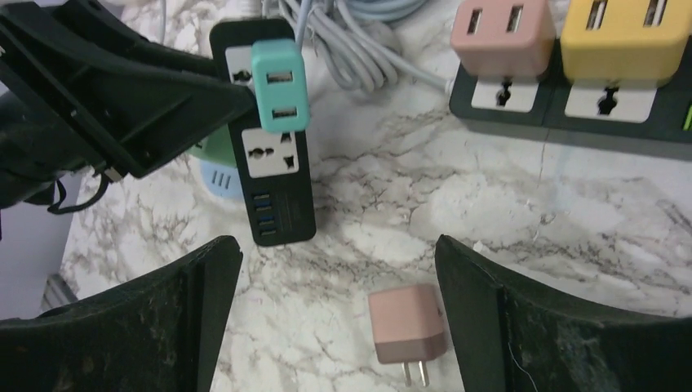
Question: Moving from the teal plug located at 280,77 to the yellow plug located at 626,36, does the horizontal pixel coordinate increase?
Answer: yes

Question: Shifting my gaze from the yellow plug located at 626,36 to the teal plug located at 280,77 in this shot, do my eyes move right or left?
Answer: left

